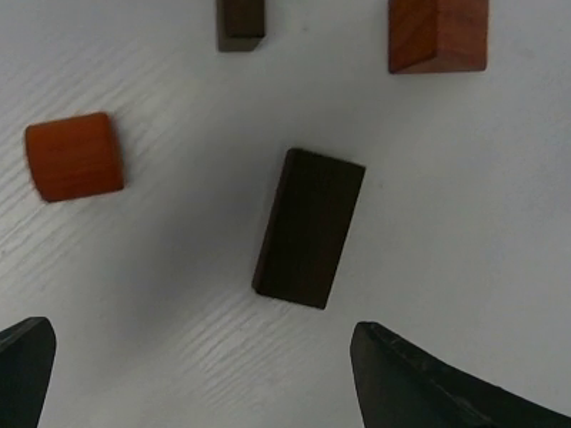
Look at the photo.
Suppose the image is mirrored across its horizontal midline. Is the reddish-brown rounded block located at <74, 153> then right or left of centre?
left

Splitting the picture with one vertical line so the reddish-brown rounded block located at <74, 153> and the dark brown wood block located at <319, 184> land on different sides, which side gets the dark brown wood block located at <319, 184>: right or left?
right

